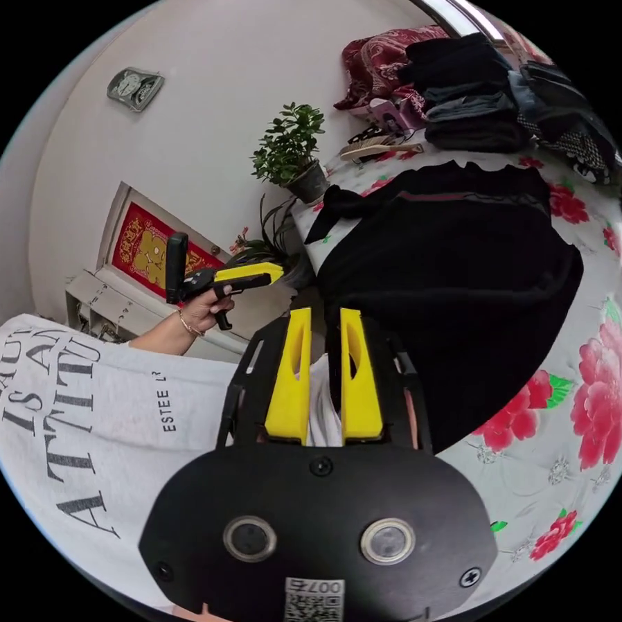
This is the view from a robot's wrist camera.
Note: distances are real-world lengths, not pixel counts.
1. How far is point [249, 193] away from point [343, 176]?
approximately 60.8 centimeters
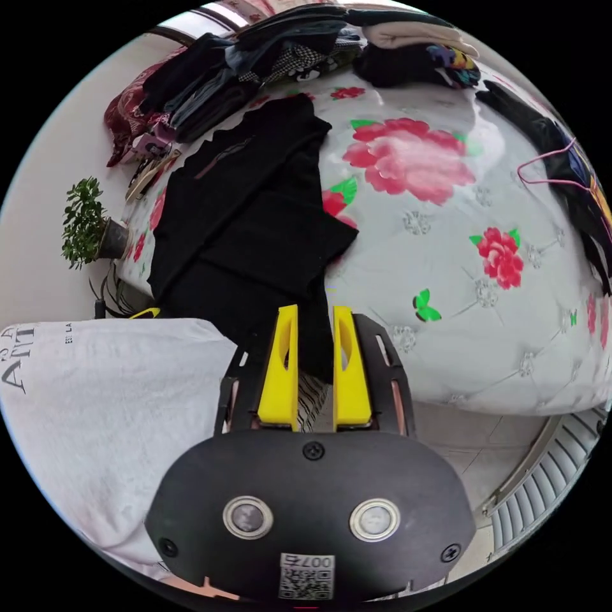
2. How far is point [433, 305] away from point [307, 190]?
approximately 21.9 centimeters
